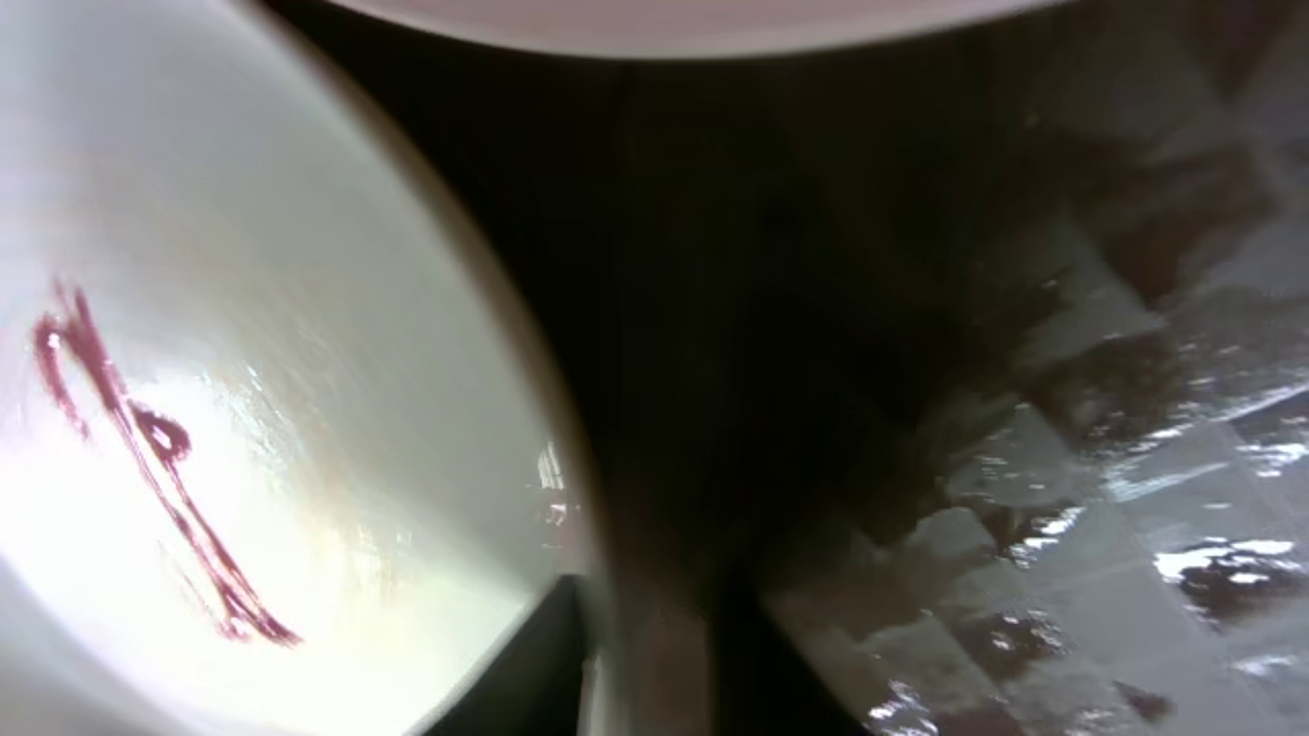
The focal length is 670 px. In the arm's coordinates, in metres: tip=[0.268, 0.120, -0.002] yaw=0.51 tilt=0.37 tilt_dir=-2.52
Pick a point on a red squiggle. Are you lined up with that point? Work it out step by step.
Red squiggle: pixel (70, 334)
Going straight down, the gripper lands at: (662, 579)
Error right in the picture ≈ -0.101 m
Error up in the picture ≈ 0.029 m
Picture right, in the arm's axes = (cos(yaw), sin(yaw)) = (cos(0.51), sin(0.51)) = (0.873, 0.488)
Picture up, in the arm's axes = (-sin(yaw), cos(yaw)) = (-0.488, 0.873)
Move = error right × picture right + error up × picture up = -0.101 × (0.873, 0.488) + 0.029 × (-0.488, 0.873) = (-0.102, -0.024) m
Target = tip + move = (0.268, 0.120) + (-0.102, -0.024) = (0.166, 0.096) m
Distance to move = √((-0.102)² + (-0.024)²) = 0.105 m
Lined up (within 0.02 m)? 0.105 ≥ 0.02, so no
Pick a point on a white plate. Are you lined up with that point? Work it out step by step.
White plate: pixel (311, 319)
Going straight down, the gripper lands at: (662, 579)
Error right in the picture ≈ -0.050 m
Error up in the picture ≈ 0.037 m
Picture right, in the arm's axes = (cos(yaw), sin(yaw)) = (cos(0.51), sin(0.51)) = (0.873, 0.488)
Picture up, in the arm's axes = (-sin(yaw), cos(yaw)) = (-0.488, 0.873)
Move = error right × picture right + error up × picture up = -0.050 × (0.873, 0.488) + 0.037 × (-0.488, 0.873) = (-0.062, 0.008) m
Target = tip + move = (0.268, 0.120) + (-0.062, 0.008) = (0.206, 0.128) m
Distance to move = √((-0.062)² + 0.008²) = 0.063 m
Lined up (within 0.02 m)? 0.063 ≥ 0.02, so no
